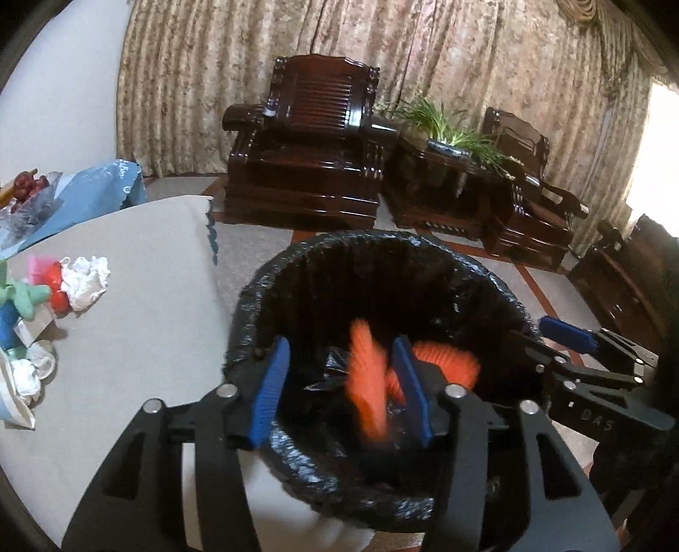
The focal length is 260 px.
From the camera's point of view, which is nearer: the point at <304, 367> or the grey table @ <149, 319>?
The grey table @ <149, 319>.
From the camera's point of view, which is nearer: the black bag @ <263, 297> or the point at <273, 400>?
The point at <273, 400>.
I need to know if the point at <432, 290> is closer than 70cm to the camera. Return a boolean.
True
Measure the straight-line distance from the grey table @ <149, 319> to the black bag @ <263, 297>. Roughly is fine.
13cm.
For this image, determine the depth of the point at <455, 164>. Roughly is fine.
129cm.
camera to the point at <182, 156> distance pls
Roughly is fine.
171cm.
